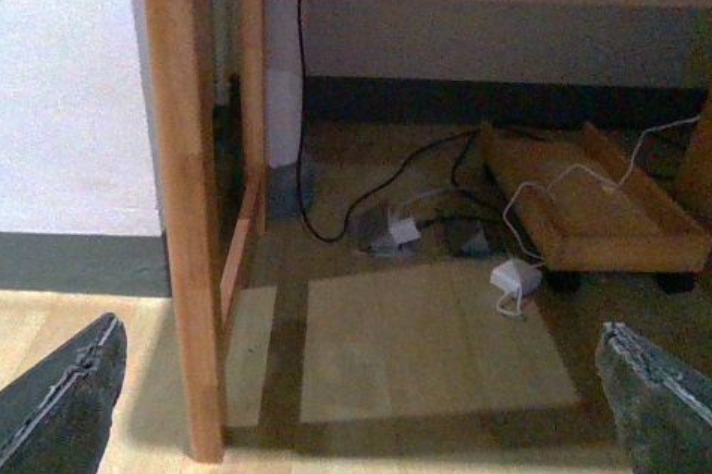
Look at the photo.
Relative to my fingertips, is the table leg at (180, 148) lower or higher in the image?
The table leg at (180, 148) is higher in the image.
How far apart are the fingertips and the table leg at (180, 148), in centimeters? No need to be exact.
About 39 centimeters from the table leg at (180, 148).
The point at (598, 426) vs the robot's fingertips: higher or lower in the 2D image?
In the 2D image, the point at (598, 426) appears lower than the robot's fingertips.
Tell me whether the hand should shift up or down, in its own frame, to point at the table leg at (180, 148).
Move the gripper down.
